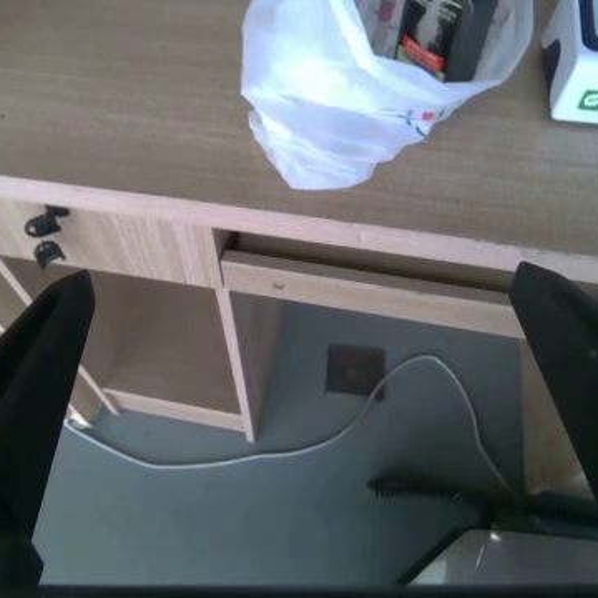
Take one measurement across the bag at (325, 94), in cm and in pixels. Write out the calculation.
True size ≈ 16.5 cm
Endpoints: (243, 94), (477, 94)
Size in pixels = 477 - 243 = 234 px
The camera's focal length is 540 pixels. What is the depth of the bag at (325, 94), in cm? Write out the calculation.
Depth = focal length × true size / size in pixels = 540 × 16.5 / 234 = 38.1 cm
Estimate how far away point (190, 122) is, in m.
0.47
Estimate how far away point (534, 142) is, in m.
0.45
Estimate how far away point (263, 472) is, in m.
1.02
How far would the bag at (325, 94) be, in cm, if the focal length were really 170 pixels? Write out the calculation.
Depth = focal length × true size / size in pixels = 170 × 16.5 / 234 = 12.0 cm
